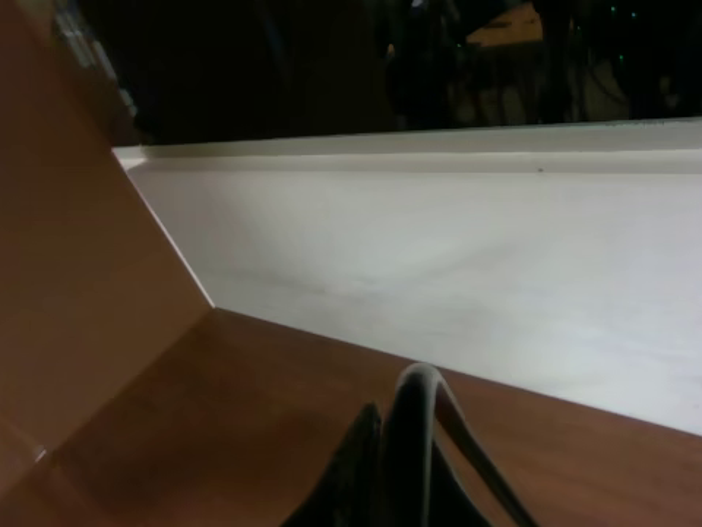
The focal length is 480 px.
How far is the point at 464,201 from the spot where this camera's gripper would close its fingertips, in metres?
0.479

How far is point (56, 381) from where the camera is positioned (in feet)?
2.961

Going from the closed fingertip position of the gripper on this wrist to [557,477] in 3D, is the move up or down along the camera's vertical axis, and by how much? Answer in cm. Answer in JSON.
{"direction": "down", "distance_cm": 23.4}

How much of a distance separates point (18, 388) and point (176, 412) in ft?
0.848

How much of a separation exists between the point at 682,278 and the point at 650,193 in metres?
0.102

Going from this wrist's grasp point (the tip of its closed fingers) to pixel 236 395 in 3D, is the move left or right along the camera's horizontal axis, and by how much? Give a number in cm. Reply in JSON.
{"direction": "left", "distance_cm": 21.3}

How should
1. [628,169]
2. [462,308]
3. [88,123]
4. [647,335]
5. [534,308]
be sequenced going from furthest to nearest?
1. [88,123]
2. [462,308]
3. [534,308]
4. [647,335]
5. [628,169]

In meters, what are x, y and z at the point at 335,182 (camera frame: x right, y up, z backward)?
(-0.019, 0.111, -0.651)

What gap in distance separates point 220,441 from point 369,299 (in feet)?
1.121

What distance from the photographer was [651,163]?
0.407 metres

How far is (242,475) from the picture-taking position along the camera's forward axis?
0.736 metres

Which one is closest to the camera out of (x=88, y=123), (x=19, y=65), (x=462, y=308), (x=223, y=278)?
(x=462, y=308)

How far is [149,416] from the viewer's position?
2.989 ft

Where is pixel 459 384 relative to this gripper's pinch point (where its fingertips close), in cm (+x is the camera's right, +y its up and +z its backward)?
(16.6, -15.6, -64.6)

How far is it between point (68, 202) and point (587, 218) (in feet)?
2.834

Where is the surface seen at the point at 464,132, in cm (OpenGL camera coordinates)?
(13.4, 15.4, -54.7)

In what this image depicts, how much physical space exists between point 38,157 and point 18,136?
0.041 metres

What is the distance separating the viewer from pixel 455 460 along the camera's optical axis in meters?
0.642

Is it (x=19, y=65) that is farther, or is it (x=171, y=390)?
(x=171, y=390)

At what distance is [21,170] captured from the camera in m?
0.836

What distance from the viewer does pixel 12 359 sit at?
846 millimetres

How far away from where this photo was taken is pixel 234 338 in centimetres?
102.8

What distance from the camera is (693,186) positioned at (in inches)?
15.40

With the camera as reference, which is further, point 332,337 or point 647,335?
point 332,337

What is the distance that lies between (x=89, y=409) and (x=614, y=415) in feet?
3.031

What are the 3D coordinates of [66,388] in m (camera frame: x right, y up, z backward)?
(-0.520, -0.230, -0.917)

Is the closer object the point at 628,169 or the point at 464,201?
the point at 628,169
